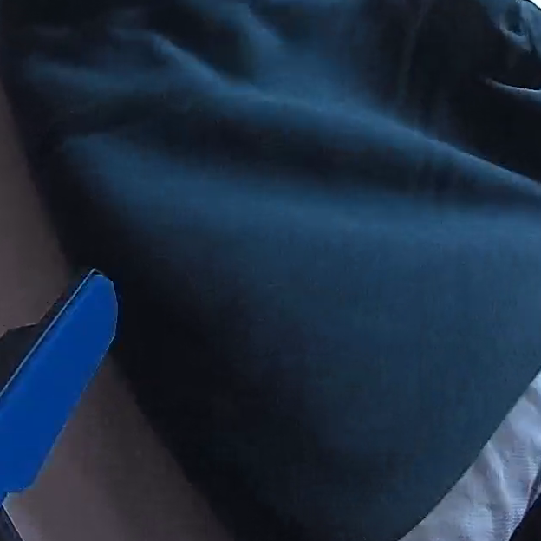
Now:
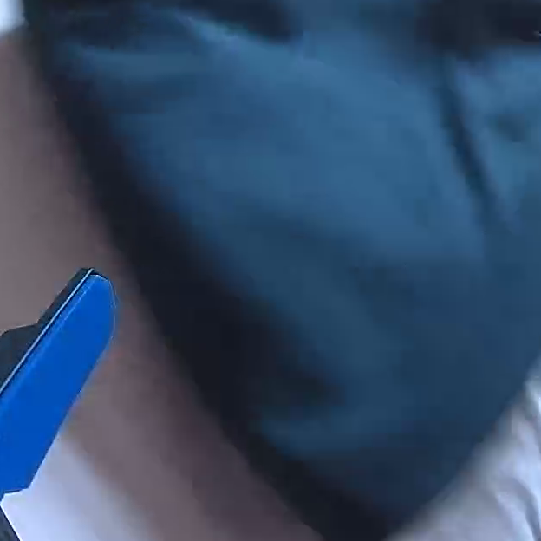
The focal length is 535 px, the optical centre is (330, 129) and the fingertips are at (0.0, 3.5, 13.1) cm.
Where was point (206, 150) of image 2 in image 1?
[166, 171]
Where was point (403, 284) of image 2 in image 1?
[366, 327]
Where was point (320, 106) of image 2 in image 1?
[287, 134]
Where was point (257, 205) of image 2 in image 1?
[209, 234]
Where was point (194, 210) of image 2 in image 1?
[153, 232]
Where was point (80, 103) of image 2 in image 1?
[42, 120]
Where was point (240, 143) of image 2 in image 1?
[202, 167]
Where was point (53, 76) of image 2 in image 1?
[16, 93]
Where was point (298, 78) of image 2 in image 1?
[266, 105]
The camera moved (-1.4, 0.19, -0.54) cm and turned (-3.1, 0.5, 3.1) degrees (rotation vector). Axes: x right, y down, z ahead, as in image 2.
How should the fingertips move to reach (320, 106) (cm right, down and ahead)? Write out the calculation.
Match in image 1: (287, 134)
Lens distortion: small
Without the rotation = (287, 134) rotated by (3.1, -0.5, -3.1) degrees = (282, 107)
Disparity in x = 282 − 320 = -38 px
Pixels from centre = 282 − 330 = -48 px
Depth = (focal length × move right − pixels from centre × move ahead) / disparity = (535 × (-1.4) − (-48) × (-0.54)) / (-38) = (-749 − 25.92) / (-38) = -774.92 / (-38) = 20.4 cm
Right of the camera = (x − centre x) × depth / focal length = (320 − 330) × 20.4 / 535 = -0.4 cm
Down from the camera = (y − centre y) × depth / focal length = (106 − 129) × 20.4 / 535 = -0.9 cm
From the fingertips = (right, down, depth) − fingertips = (-0.4, -0.9, 20.4) − (0.0, 3.5, 13.1) = (-0.4, -4.4, 7.3) cm
Is that point where the fingertips would close? no
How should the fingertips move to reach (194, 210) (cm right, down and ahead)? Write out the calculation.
Match in image 1: (153, 232)
Lens distortion: too large to triangulate
Depth ≈ 14.7 cm
Right of the camera ≈ -3.9 cm
Down from the camera ≈ 2.3 cm
From the fingertips = (right, down, depth) − fingertips = (-3.9, 2.3, 14.7) − (0.0, 3.5, 13.1) = (-3.9, -1.2, 1.6) cm
Is that point where the fingertips would close? no
